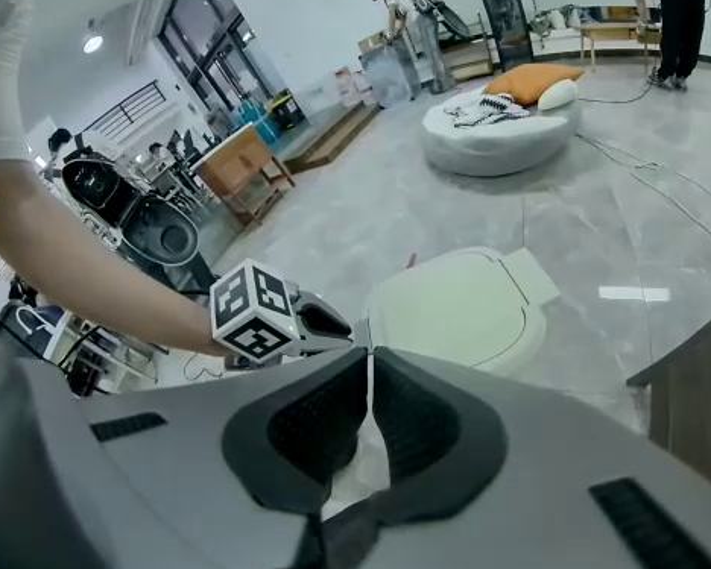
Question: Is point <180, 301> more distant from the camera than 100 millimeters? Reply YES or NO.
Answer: YES

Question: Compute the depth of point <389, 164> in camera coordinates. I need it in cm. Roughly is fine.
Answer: 151 centimeters

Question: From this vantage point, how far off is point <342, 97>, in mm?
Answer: 2762 millimeters

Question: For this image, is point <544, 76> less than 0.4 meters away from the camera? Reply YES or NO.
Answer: NO

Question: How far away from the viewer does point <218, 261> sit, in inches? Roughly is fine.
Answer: 81 inches

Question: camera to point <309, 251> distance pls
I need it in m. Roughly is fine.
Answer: 1.36 meters

